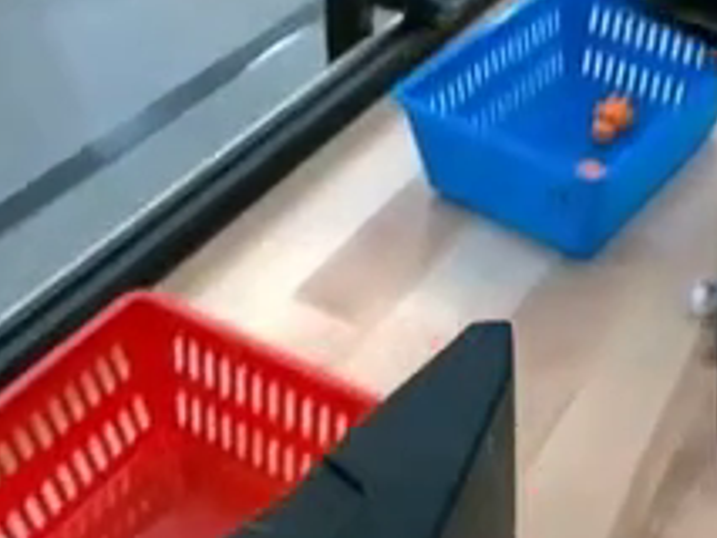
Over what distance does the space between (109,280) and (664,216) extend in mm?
246

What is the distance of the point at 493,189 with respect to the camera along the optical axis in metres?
0.483

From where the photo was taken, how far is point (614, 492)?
0.387 metres

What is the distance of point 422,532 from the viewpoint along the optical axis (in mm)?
67

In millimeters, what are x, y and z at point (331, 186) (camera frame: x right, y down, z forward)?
(-11, -40, 531)

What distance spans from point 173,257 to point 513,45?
7.74 inches

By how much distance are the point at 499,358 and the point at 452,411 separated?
1.2 centimetres

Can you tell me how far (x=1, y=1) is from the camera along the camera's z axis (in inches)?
98.26

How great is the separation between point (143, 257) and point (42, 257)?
1.423 m

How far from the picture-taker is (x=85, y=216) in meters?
1.907

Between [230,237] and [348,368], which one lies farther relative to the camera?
[230,237]

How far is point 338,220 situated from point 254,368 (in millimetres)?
147

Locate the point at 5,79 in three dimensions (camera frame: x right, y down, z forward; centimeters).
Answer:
(-68.8, -38.1, 225.4)

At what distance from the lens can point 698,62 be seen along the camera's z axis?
1.724ft

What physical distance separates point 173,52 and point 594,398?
199.1cm

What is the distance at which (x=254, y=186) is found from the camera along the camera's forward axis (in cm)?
52.2

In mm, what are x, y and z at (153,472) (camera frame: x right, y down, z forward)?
(-71, 72, 412)

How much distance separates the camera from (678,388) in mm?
420

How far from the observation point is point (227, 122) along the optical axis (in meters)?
2.089
